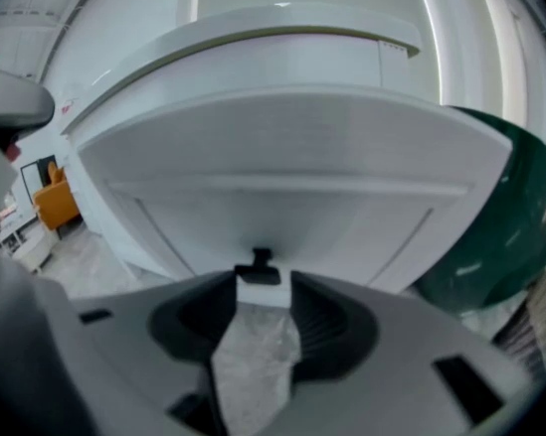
Prompt: How much farther than the point at 226,231 is the point at 330,74 from the camera? Use millimetres.
Response: 39 mm

Prompt: Say which is more distant from the camera: the point at 304,72 or the point at 191,178.
Response: the point at 304,72

Prompt: Give the depth of the point at 257,210 relative to the camera. Use millimetres.
Response: 93 mm

Prompt: how far away is the point at 202,73 from the camera in this shot
Use millimetres.
Response: 152 mm

Prompt: camera to the point at 189,95 distance pls
Use millimetres.
Response: 171 mm

Prompt: Now find how far the point at 257,210 is from the point at 330,74. Use millimetres.
Response: 211 mm

Prompt: How far is it from the point at 304,72 over to the point at 189,95? Use millimetres.
Response: 181 mm

